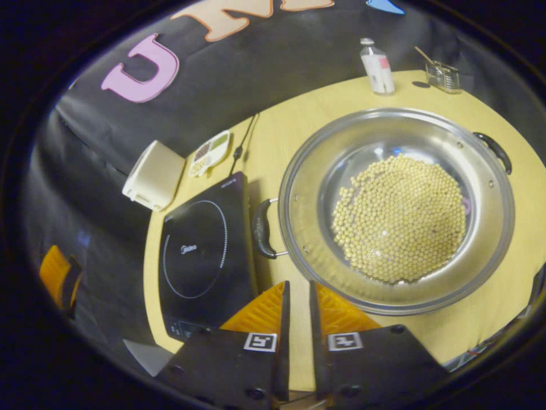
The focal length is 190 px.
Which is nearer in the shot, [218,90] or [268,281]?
[268,281]

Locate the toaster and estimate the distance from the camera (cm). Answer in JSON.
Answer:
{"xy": [153, 175], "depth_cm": 48.9}

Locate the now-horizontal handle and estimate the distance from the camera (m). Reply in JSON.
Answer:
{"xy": [261, 228], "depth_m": 0.287}

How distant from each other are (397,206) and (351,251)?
0.301ft

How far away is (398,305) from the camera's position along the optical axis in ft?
0.393

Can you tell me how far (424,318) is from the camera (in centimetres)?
11.8

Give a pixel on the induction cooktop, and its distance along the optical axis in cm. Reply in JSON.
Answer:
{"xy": [201, 250], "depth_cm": 28.6}

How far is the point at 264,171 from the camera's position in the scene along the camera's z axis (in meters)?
0.372

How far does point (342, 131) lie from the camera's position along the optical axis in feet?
0.778

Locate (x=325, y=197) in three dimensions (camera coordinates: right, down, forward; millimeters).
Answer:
(74, -13, 249)

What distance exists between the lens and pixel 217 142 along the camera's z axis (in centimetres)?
53.3

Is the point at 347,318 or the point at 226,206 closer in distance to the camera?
the point at 347,318

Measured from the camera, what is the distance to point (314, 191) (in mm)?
247

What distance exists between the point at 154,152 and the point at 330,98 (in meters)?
0.578

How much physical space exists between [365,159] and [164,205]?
590mm

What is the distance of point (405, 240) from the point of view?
0.177 m

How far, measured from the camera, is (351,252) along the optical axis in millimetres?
208

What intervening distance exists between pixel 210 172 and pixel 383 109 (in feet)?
1.469

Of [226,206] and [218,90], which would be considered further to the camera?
[218,90]

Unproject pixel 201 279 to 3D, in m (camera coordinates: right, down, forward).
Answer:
(-0.121, 0.135, 0.259)
